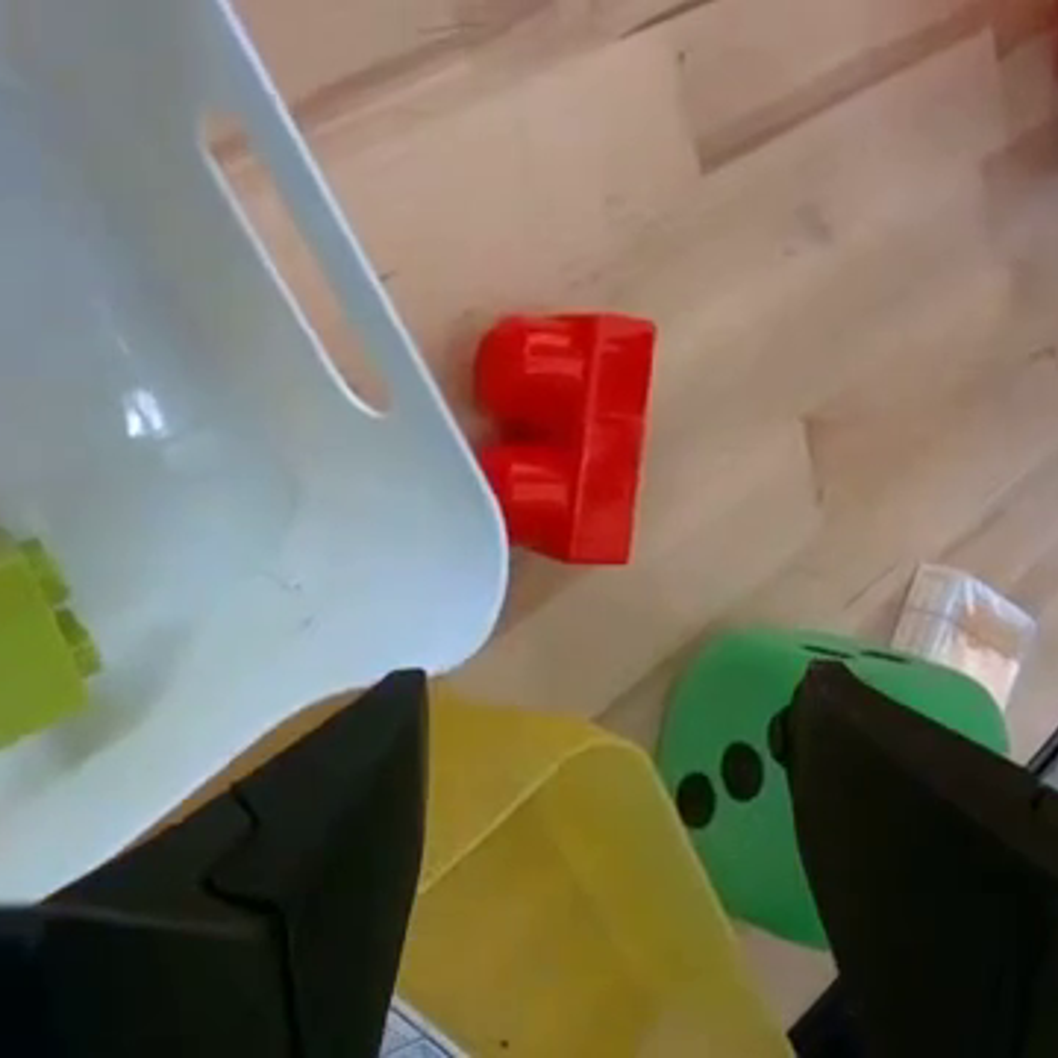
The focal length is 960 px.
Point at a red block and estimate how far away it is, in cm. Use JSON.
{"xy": [559, 368], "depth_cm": 23.5}
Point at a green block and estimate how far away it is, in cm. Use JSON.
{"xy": [19, 656], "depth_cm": 17.6}
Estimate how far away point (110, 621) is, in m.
0.208
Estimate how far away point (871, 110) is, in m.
0.317
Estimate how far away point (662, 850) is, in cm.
24.2
